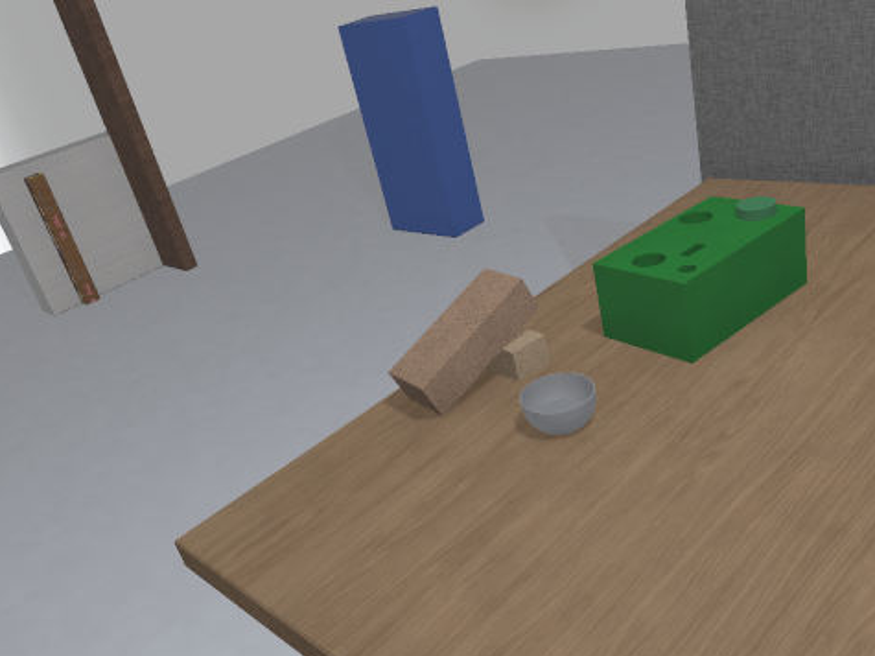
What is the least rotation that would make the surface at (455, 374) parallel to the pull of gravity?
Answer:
0 deg
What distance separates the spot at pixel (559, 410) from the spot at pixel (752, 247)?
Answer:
23 centimetres
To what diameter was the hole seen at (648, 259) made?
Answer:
3 centimetres
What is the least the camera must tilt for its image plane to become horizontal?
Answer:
65 deg
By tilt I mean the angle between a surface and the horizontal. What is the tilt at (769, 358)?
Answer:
0 deg
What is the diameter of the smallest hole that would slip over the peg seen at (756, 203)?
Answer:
4 centimetres
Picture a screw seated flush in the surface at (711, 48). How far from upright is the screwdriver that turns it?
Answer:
90 deg
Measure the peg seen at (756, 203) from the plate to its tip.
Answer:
1 centimetre
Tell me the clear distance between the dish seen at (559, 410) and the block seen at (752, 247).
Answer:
10 centimetres
